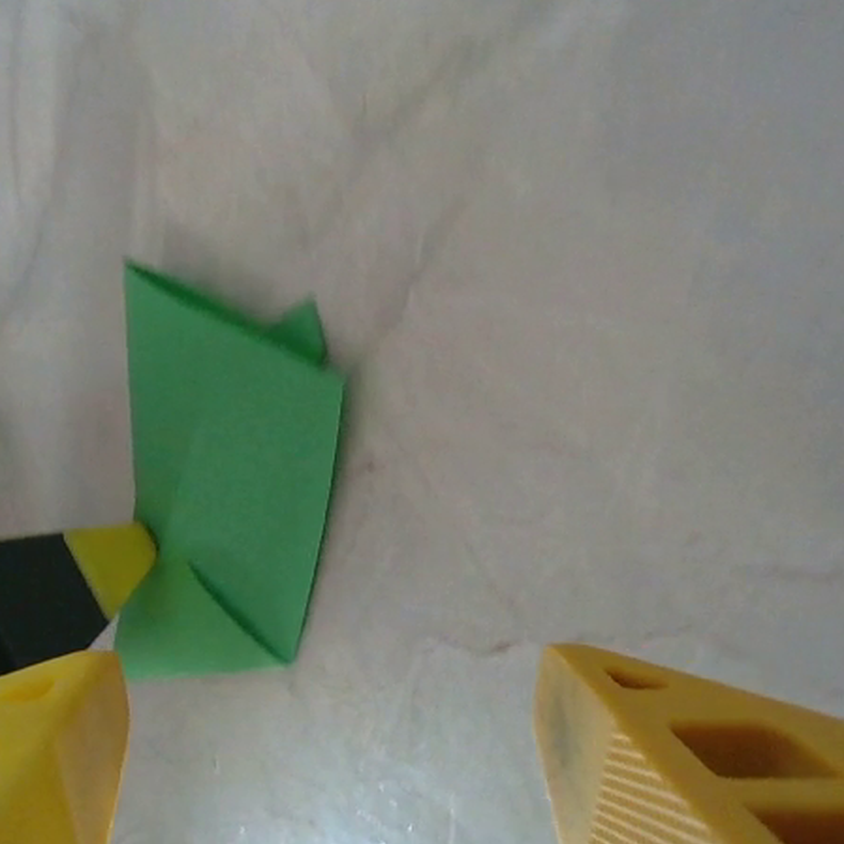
Where's the paper at (235, 397) relative to the claw, left or right? -> left
how far do I still have to push forward to be even with the paper at (235, 397)
Use cm. Digits only. -> 13.1
